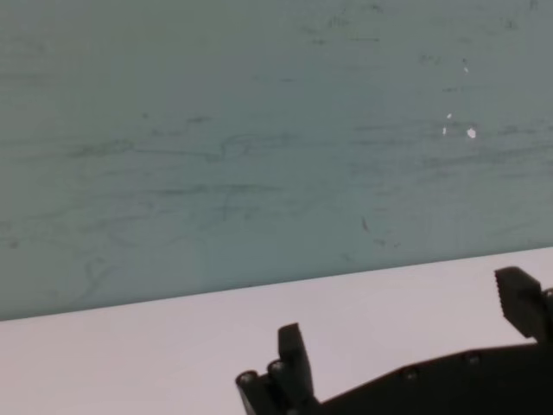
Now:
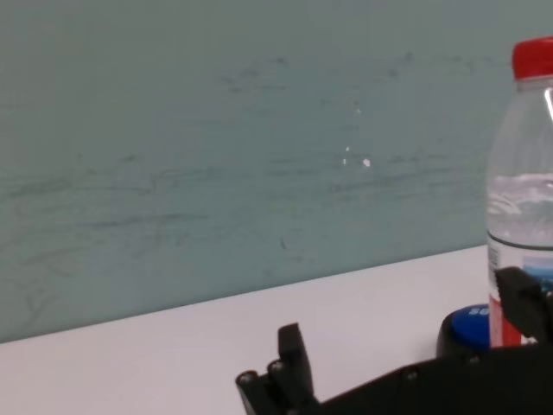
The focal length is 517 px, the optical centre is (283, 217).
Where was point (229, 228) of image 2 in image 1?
[304, 204]
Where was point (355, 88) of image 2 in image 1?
[464, 42]
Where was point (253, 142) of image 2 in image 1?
[337, 105]
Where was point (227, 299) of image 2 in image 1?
[298, 283]
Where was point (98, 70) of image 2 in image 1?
[167, 18]
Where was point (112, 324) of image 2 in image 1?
[174, 301]
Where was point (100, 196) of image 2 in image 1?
[165, 161]
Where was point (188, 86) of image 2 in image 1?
[266, 38]
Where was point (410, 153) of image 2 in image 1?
[527, 123]
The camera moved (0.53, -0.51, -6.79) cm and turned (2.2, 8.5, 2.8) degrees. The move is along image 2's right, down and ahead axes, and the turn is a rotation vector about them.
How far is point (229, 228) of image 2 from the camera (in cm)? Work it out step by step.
Match in image 1: (304, 204)
Lens distortion: small
Corrected for the turn = (304, 204) rotated by (-2.2, -8.5, -2.8) degrees = (227, 225)
Disparity in y = 225 - 228 = -3 px, too small to triangulate
Depth by eye ≈ 55.4 cm
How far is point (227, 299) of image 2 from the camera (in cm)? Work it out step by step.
Match in image 1: (298, 283)
Lens distortion: small
Corrected for the turn = (298, 283) rotated by (-2.2, -8.5, -2.8) degrees = (225, 305)
Disparity in y = 305 - 299 = 6 px, too small to triangulate
Depth by eye ≈ 56.1 cm
